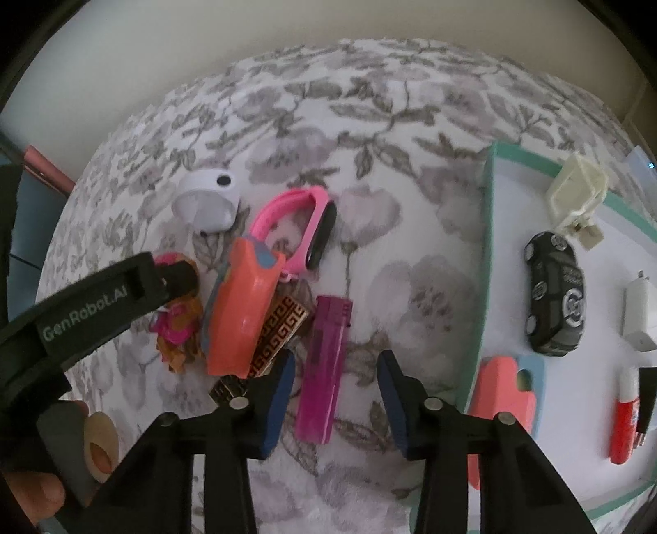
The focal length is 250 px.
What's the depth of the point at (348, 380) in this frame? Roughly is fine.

13 cm

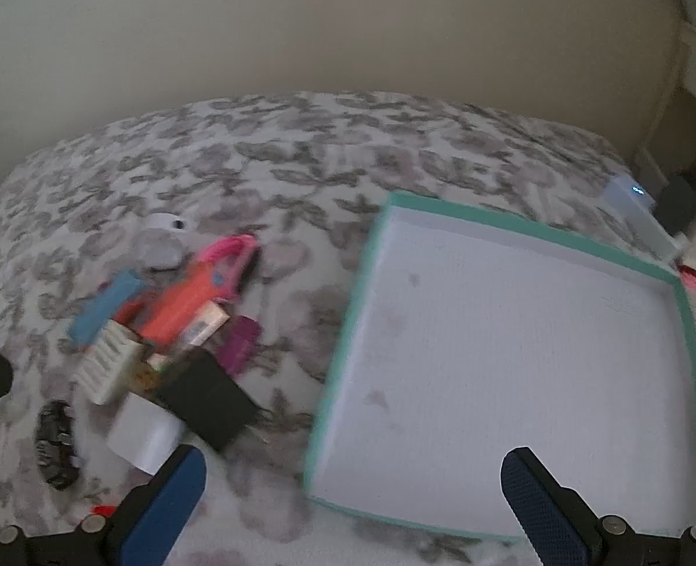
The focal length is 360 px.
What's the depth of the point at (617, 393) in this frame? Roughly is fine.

20 cm

